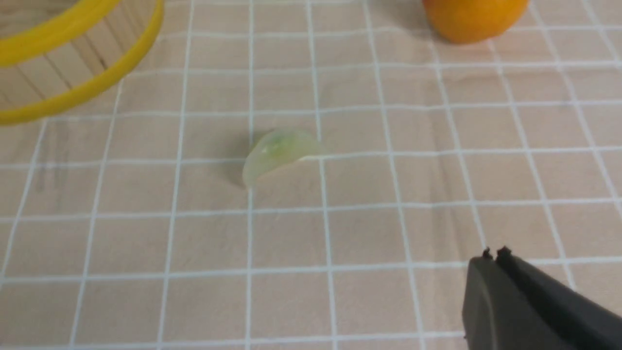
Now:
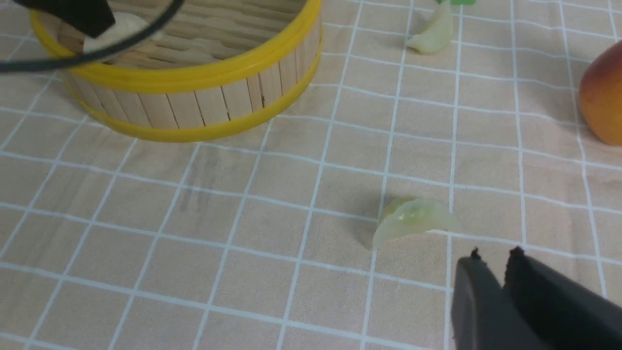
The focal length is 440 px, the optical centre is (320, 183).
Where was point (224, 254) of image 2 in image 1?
[92, 224]
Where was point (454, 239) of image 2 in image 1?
[325, 162]
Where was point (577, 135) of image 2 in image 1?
[429, 40]
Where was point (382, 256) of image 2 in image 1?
[257, 192]
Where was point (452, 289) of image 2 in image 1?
[329, 208]
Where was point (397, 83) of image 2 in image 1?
[251, 20]
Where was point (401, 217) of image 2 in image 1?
[265, 150]
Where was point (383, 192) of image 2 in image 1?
[251, 131]
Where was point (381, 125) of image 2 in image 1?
[239, 65]
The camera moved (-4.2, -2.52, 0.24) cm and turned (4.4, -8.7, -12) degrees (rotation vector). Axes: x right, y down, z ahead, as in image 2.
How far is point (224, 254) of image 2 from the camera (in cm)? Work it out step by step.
In image 1: (92, 224)
Lens distortion: small
Corrected for the turn = (92, 224) rotated by (-4.4, 8.7, 12) degrees = (163, 215)
Shift in x = 163 - 224 = -61 px
Pixels from centre = 163 - 320 = -157 px
Depth = (focal length * move right - pixels from centre * move ahead) / shift = (440 * (-4.2) - (-157) * 0.24) / (-61) = (-1848 - (-37.68)) / (-61) = -1810.32 / (-61) = 29.7 cm
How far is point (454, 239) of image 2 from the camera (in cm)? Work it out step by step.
In image 1: (325, 162)
Lens distortion: small
Corrected for the turn = (325, 162) rotated by (-4.4, 8.7, 12) degrees = (393, 204)
Shift in x = 393 - 454 = -61 px
Pixels from centre = 393 - 320 = 73 px
Depth = (focal length * move right - pixels from centre * move ahead) / shift = (440 * (-4.2) - 73 * 0.24) / (-61) = (-1848 - 17.52) / (-61) = -1865.52 / (-61) = 30.6 cm
